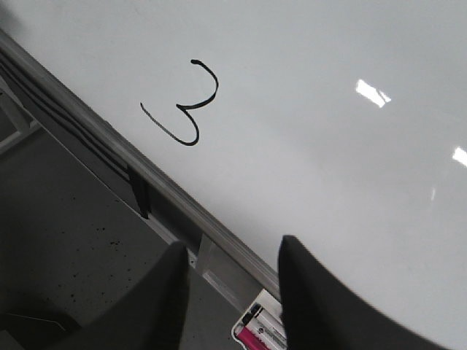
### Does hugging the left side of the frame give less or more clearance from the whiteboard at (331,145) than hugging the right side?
more

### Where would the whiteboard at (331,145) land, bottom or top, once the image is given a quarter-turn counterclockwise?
top

